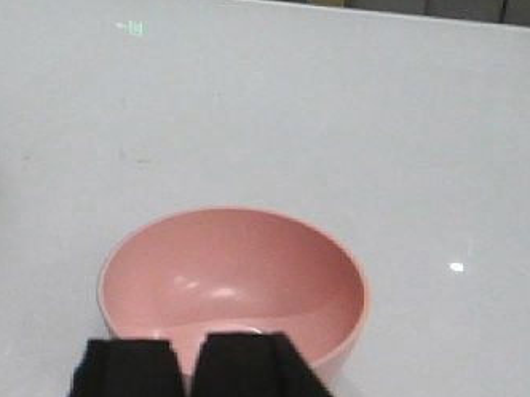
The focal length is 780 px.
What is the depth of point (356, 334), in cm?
34.7
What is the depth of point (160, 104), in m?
0.69
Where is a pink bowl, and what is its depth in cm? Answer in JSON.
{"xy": [217, 270], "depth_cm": 45.3}
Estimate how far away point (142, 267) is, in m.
0.43
